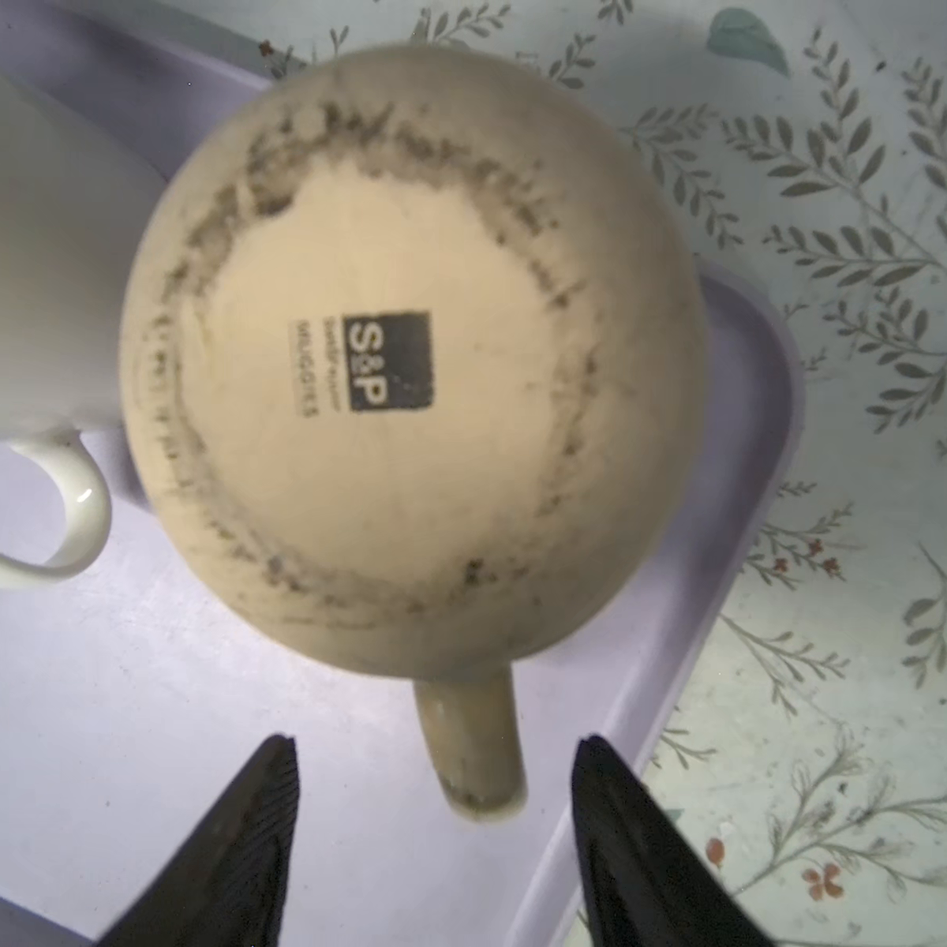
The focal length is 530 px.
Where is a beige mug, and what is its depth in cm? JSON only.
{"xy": [413, 323], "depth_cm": 6.2}
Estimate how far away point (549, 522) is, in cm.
6.4
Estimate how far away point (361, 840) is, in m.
0.170
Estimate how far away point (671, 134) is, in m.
0.141
